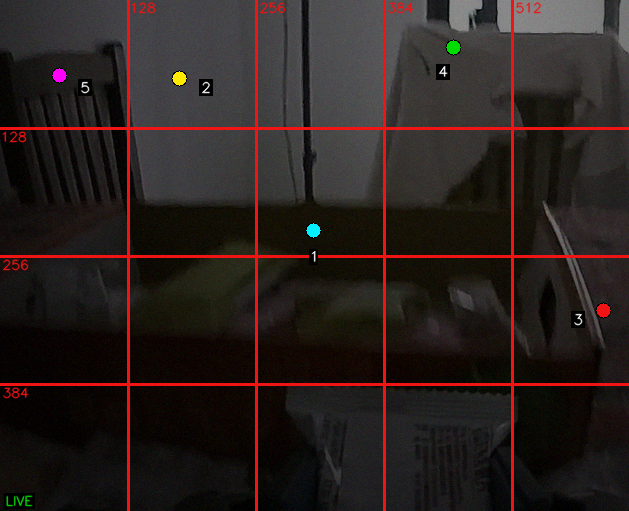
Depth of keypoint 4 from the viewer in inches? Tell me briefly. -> Maybe 47.3 inches.
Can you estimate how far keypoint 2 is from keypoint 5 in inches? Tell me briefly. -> Close to 23.1 inches.
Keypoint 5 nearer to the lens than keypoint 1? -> No.
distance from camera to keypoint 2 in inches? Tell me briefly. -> About 64.7 inches from the camera.
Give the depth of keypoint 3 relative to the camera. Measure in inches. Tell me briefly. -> 17.1 inches.
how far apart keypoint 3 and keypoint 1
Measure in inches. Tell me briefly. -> I get 8.7 inches.
